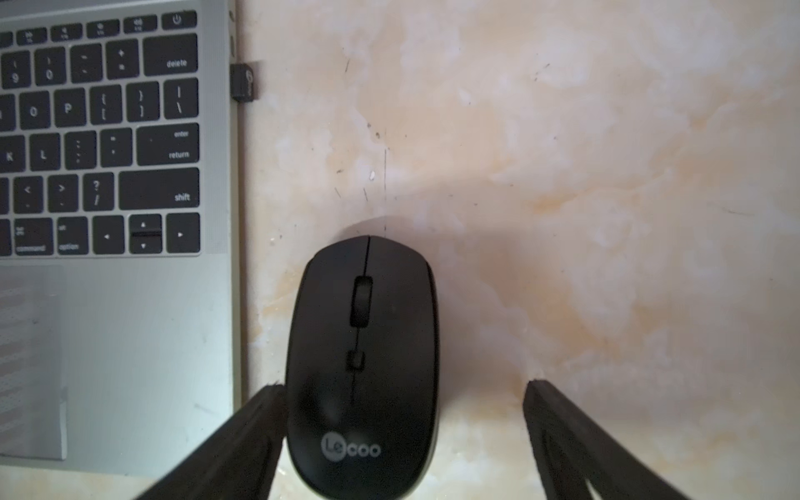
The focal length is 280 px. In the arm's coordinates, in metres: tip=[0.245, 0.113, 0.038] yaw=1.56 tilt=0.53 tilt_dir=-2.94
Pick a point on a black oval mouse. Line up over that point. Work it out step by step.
Black oval mouse: pixel (364, 355)
Where the gripper would land: (404, 405)
Gap right in the picture ~ -0.014 m
Gap up in the picture ~ 0.016 m
Picture right, in the arm's axes = (cos(yaw), sin(yaw)) = (cos(1.56), sin(1.56)) = (0.011, 1.000)
Picture up, in the arm's axes = (-sin(yaw), cos(yaw)) = (-1.000, 0.011)
Move = gap right * picture right + gap up * picture up = -0.014 * (0.011, 1.000) + 0.016 * (-1.000, 0.011) = (-0.016, -0.014) m
Goal = tip + move = (0.245, 0.113) + (-0.016, -0.014) = (0.229, 0.099) m
Length of the move = sqrt((-0.016)**2 + (-0.014)**2) = 0.021 m
Lined up before moving (within 0.02 m)? 0.021 >= 0.02, so no
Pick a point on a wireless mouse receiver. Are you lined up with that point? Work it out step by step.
Wireless mouse receiver: pixel (243, 82)
Where the gripper would land: (404, 405)
Gap right in the picture ~ -0.077 m
Gap up in the picture ~ 0.122 m
Picture right, in the arm's axes = (cos(yaw), sin(yaw)) = (cos(1.56), sin(1.56)) = (0.011, 1.000)
Picture up, in the arm's axes = (-sin(yaw), cos(yaw)) = (-1.000, 0.011)
Move = gap right * picture right + gap up * picture up = -0.077 * (0.011, 1.000) + 0.122 * (-1.000, 0.011) = (-0.123, -0.076) m
Goal = tip + move = (0.245, 0.113) + (-0.123, -0.076) = (0.122, 0.037) m
Length of the move = sqrt((-0.123)**2 + (-0.076)**2) = 0.145 m
Lined up (within 0.02 m)? 0.145 >= 0.02, so no
